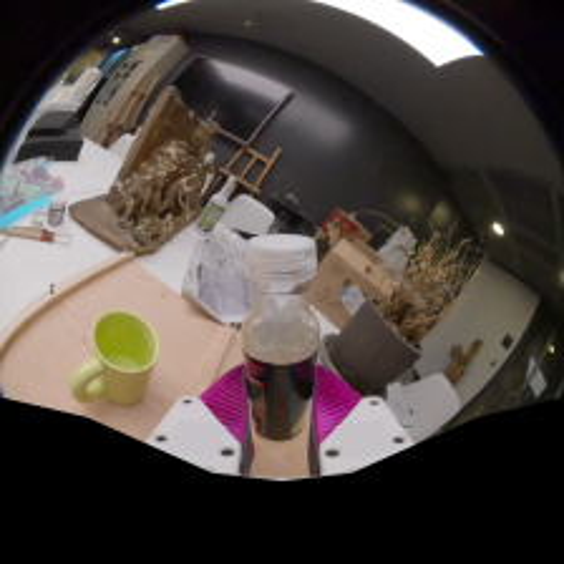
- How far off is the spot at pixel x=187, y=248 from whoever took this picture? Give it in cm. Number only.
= 60.0
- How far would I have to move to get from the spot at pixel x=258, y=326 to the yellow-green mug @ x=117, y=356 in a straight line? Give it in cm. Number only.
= 24.4
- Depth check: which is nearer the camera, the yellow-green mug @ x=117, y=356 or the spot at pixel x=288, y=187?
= yellow-green mug @ x=117, y=356
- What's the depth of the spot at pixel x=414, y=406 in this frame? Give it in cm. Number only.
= 100.5
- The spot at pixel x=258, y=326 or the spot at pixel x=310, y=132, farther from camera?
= spot at pixel x=310, y=132
